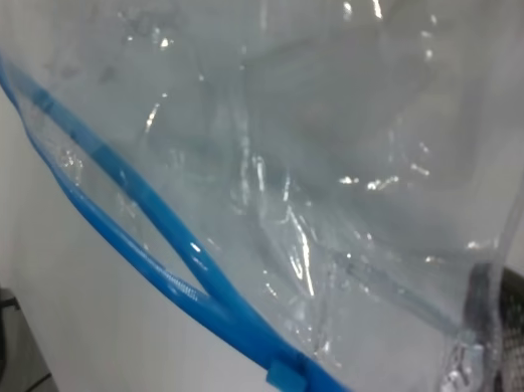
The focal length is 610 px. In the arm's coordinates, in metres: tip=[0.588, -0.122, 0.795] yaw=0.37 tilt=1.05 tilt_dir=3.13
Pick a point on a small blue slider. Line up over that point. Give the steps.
Small blue slider: at (285, 377)
Where the gripper would land: (441, 261)
Error right in the picture ≈ -0.012 m
Error up in the picture ≈ -0.025 m
Picture right, in the arm's axes = (cos(yaw), sin(yaw)) = (cos(0.37), sin(0.37)) = (0.932, 0.362)
Picture up, in the arm's axes = (-sin(yaw), cos(yaw)) = (-0.362, 0.932)
Move = error right × picture right + error up × picture up = -0.012 × (0.932, 0.362) + (-0.025) × (-0.362, 0.932) = (-0.002, -0.028) m
Target = tip + move = (0.588, -0.122) + (-0.002, -0.028) = (0.586, -0.150) m
Distance to move = √((-0.002)² + (-0.028)²) = 0.028 m
Lined up already (within 0.02 m)? 0.028 ≥ 0.02, so no
